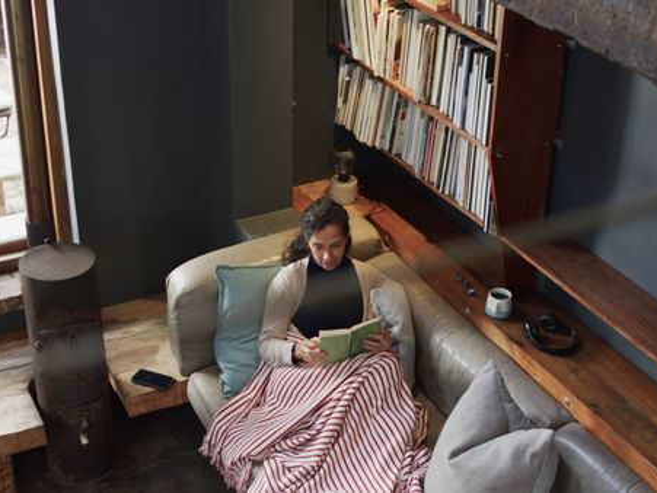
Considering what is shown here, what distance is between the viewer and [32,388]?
3.65m

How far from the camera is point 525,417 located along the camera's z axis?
294 cm

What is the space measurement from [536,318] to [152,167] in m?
1.52

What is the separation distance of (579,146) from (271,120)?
46.2 inches

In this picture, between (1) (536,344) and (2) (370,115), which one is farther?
(2) (370,115)

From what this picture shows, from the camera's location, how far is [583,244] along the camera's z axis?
129 inches

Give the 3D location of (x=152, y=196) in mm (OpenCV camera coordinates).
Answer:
(-659, -188, 3952)

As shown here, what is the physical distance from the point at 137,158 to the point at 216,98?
1.19ft

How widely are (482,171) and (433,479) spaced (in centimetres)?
98

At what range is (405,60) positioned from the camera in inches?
140

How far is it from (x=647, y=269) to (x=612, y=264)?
15 cm

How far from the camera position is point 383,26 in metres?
3.58

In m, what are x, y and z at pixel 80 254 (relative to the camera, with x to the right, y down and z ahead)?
(-0.78, 0.03, 3.36)

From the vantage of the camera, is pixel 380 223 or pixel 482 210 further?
pixel 380 223

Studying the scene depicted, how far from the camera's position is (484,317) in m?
3.37

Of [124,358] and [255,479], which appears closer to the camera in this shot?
[255,479]

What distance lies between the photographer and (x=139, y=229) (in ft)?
13.1

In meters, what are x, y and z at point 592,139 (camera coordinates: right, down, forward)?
(0.79, -0.32, 3.10)

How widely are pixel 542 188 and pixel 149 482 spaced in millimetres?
1648

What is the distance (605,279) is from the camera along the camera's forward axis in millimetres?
3100

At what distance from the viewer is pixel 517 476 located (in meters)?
2.73
